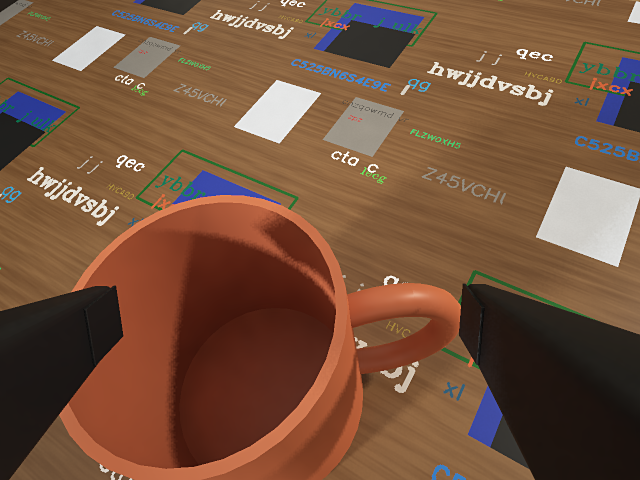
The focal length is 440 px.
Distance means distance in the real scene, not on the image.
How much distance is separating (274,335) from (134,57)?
0.266 metres

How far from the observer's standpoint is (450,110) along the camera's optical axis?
10.66 inches

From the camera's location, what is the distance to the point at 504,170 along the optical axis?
241 mm

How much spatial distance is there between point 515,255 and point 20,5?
1.595ft

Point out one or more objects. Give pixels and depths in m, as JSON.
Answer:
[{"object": "mug", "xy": [237, 346], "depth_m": 0.201}]

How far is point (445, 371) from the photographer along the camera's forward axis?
18.8 cm

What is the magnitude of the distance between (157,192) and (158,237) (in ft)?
0.424

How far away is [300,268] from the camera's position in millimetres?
163

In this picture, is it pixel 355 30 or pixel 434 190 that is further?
pixel 355 30

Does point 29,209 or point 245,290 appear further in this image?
point 29,209

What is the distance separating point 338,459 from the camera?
0.169 metres

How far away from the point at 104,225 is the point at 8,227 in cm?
6.2

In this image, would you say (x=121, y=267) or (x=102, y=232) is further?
(x=102, y=232)

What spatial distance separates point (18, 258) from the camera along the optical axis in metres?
0.252

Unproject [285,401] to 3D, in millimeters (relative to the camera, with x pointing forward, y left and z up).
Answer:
(185, 14, -67)

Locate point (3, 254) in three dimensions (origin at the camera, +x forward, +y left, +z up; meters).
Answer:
(0.255, 0.181, -0.008)

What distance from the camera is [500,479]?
0.164m

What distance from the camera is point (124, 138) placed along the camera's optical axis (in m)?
0.296
